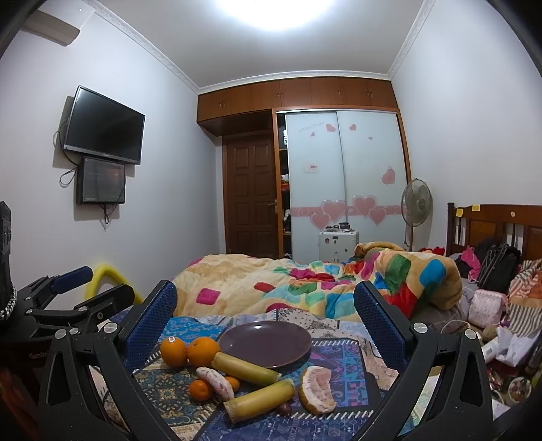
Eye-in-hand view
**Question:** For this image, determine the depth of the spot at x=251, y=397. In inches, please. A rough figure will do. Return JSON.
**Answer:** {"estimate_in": 8}

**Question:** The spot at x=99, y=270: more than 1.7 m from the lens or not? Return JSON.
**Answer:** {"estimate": false}

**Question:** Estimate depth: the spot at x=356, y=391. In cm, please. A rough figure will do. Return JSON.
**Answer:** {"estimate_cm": 23}

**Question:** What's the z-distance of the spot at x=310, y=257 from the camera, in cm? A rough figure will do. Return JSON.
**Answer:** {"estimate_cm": 223}

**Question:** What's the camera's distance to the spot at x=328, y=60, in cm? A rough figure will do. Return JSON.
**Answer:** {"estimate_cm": 174}

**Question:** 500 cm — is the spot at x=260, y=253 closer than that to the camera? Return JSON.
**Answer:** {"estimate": true}

